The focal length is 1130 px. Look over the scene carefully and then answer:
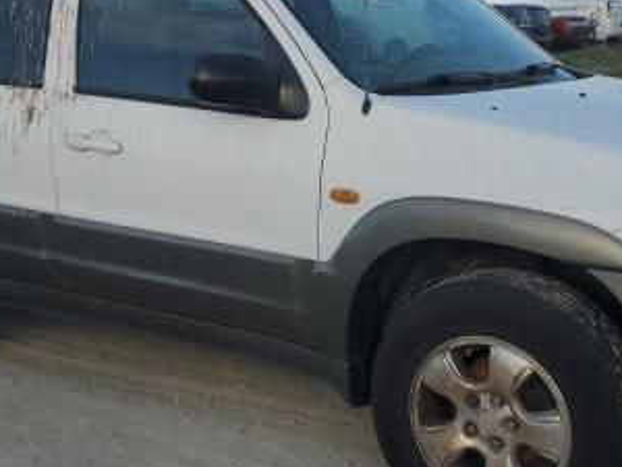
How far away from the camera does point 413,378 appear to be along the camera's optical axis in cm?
337

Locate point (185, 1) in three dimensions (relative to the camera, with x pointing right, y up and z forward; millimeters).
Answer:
(-431, 800, 3927)

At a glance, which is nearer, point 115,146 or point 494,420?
point 494,420

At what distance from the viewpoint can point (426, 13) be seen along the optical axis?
13.7 ft

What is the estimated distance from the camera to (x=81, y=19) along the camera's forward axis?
4.14 m

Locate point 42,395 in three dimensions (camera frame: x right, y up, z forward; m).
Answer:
(-1.10, -0.66, 4.67)

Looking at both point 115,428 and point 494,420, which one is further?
point 115,428

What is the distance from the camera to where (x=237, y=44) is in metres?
3.76

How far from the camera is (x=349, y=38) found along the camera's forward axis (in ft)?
12.2

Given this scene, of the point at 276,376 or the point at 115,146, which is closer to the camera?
the point at 115,146

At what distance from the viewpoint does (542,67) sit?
420 centimetres

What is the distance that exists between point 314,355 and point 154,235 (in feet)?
2.34

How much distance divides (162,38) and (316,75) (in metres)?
0.68

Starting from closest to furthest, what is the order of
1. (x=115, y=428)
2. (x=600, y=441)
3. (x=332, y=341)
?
(x=600, y=441), (x=332, y=341), (x=115, y=428)

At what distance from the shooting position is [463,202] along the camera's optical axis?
324 cm

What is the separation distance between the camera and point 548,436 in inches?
125

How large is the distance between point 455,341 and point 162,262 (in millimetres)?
1159

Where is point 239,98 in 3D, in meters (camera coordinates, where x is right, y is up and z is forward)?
(-0.22, 0.42, 3.56)

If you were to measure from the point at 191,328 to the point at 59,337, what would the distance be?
1.63 m

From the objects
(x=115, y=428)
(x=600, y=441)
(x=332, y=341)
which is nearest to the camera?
(x=600, y=441)

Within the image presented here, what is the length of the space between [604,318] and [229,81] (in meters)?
1.33

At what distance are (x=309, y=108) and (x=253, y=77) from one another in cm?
20

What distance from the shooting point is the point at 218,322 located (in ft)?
12.8
